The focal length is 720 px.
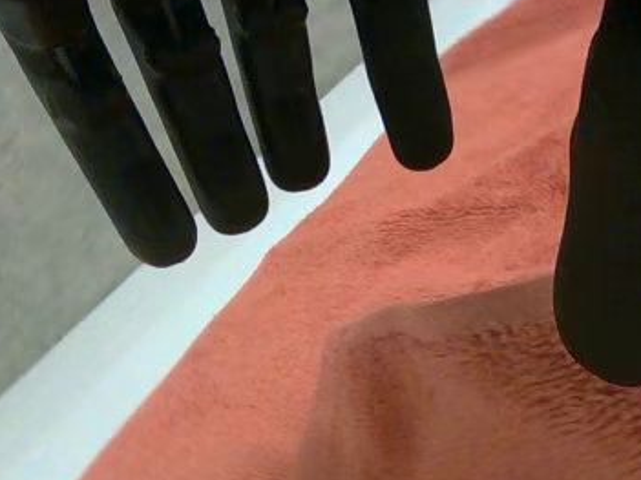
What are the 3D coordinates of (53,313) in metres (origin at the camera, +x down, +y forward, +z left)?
(0.062, 0.615, 0.223)

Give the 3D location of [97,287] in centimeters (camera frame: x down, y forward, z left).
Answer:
(4.2, 63.5, 19.2)

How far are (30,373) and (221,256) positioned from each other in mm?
200

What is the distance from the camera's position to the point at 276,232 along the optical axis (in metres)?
0.50

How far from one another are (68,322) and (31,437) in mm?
166

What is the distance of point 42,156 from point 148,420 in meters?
0.33

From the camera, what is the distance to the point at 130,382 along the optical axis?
43.5 centimetres

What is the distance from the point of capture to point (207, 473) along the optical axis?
29.3 centimetres

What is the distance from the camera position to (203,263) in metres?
0.54

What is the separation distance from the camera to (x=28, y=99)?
61.0 cm

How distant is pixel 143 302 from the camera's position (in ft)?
1.84

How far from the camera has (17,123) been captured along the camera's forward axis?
1.984 feet

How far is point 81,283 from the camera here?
2.059 feet

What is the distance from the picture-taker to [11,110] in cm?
60.4

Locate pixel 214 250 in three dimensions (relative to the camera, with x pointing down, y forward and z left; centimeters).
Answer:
(0.9, 55.3, 8.0)
